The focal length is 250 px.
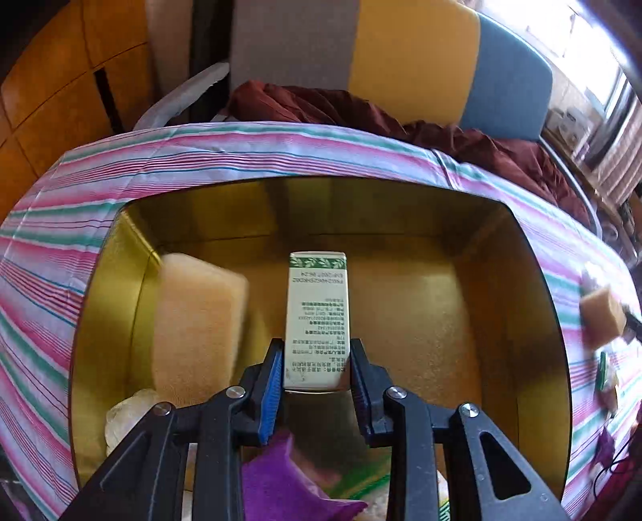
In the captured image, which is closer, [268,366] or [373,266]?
[268,366]

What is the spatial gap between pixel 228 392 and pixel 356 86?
78.5 centimetres

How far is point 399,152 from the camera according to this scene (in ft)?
0.780

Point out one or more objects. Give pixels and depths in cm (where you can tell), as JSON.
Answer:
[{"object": "tall white-and-green printed carton", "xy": [317, 317], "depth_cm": 10.4}, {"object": "striped pink-and-green cloth", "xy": [48, 249]}, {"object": "open gold-lined box", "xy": [518, 281], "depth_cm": 12.9}, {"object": "pale beige sponge block", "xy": [197, 321], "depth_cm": 10.7}]

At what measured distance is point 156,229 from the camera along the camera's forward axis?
0.463 ft

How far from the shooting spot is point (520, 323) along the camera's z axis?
0.415 feet

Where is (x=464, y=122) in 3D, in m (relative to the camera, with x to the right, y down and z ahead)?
(0.481, -0.510, 0.568)

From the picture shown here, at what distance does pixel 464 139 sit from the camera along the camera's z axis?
0.824 feet

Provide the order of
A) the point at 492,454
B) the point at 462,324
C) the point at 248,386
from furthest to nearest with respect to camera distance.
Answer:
the point at 462,324, the point at 248,386, the point at 492,454

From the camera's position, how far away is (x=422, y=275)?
16.4 cm

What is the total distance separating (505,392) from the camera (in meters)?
0.125

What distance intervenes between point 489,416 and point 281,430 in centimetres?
13.9

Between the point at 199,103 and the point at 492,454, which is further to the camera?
the point at 199,103

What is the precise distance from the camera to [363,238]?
173 mm

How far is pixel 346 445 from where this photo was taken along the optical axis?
0.113 meters

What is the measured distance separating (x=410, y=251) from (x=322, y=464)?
15.3 centimetres

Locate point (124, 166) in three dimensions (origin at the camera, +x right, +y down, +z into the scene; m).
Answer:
(-0.241, -0.143, 0.217)

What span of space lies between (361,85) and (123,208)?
2.380 ft
